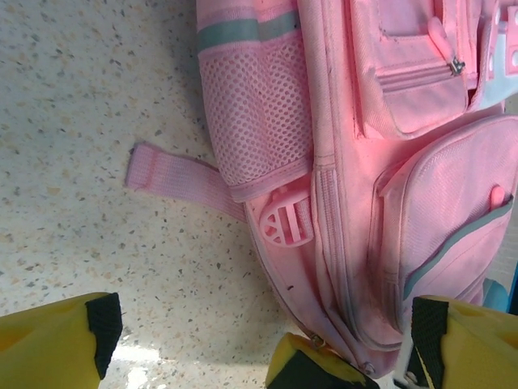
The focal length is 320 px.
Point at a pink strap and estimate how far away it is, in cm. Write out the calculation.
Location: (157, 172)
Endpoints: (185, 199), (196, 161)
Span in the image = sqrt((196 - 185)^2 + (199 - 161)^2) = 40 px
Real span ≈ 2.5 cm
Depth = focal length * real span / span in the image = 320 * 2.5 / 40 = 20.0 cm
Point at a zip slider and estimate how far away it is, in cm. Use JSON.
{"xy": [435, 28], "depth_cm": 19.2}
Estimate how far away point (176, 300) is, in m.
0.201
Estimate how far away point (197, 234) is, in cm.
20.5
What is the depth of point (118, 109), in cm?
16.8
